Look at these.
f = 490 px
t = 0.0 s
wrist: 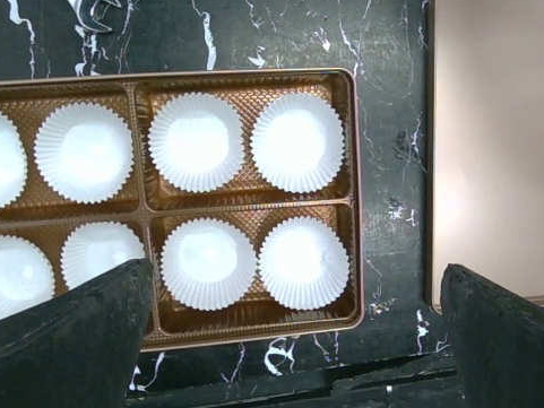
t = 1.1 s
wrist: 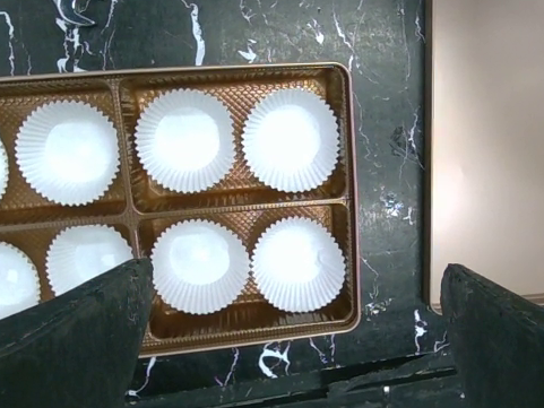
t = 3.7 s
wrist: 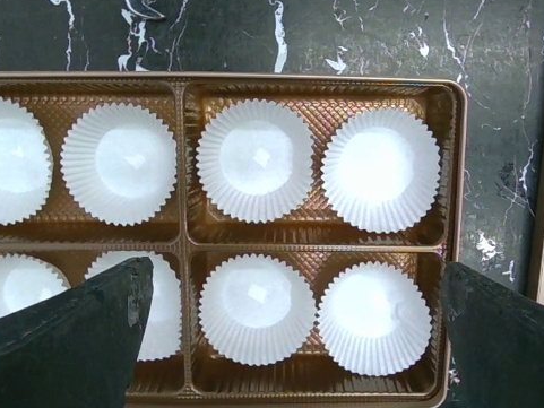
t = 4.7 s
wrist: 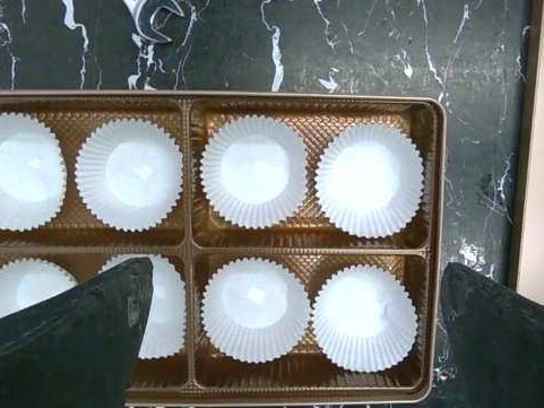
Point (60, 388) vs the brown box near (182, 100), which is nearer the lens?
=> point (60, 388)
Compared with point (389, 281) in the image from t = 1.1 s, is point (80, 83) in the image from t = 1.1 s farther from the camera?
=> no
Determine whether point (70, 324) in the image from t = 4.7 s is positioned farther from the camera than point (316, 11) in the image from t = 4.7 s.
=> no
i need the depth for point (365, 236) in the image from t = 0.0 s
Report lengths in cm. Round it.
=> 42 cm
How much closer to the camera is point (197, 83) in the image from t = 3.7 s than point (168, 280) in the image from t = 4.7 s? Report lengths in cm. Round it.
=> 5 cm
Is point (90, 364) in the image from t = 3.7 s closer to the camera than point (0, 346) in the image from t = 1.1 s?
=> no
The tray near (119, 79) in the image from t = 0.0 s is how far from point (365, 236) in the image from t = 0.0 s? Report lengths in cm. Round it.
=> 23 cm
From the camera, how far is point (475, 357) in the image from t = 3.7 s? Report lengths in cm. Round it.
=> 12 cm
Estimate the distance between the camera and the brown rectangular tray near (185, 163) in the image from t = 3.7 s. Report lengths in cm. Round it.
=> 29 cm
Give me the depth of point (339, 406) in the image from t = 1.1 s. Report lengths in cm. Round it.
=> 44 cm
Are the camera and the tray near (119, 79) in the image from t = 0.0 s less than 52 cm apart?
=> yes
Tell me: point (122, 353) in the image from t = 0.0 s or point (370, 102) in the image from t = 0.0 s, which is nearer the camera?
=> point (122, 353) in the image from t = 0.0 s
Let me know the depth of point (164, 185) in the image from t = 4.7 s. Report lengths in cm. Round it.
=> 33 cm
